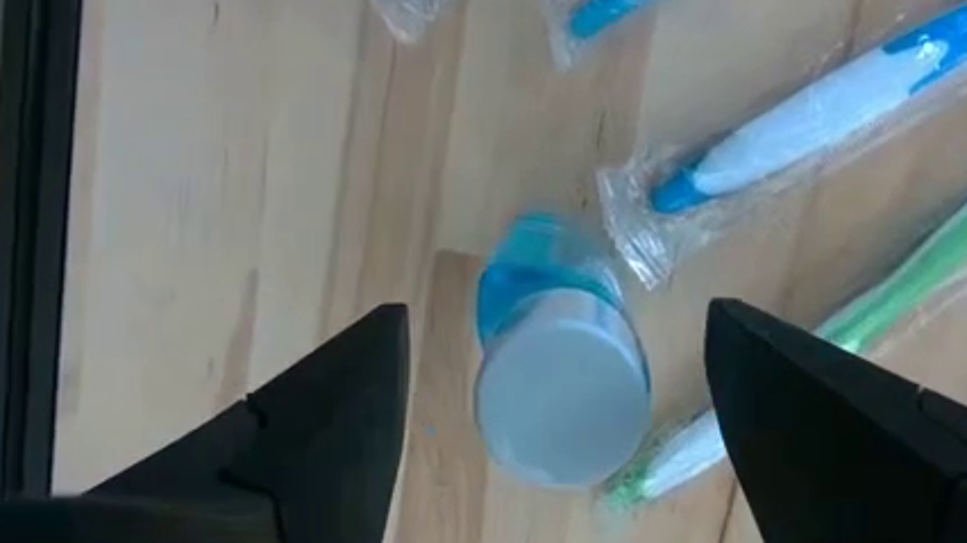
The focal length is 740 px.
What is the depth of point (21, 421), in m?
0.209
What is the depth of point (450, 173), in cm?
19.1
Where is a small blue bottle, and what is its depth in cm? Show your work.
Location: (564, 382)
Opposite edges: (482, 349), (641, 349)
Apparent size = 641 - 482 = 159 px
Real size ≈ 2.1 cm
Depth = focal length * real size / apparent size = 740 * 2.1 / 159 = 9.8 cm
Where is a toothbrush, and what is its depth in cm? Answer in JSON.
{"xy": [893, 73], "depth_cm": 16.4}
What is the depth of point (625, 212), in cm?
18.3
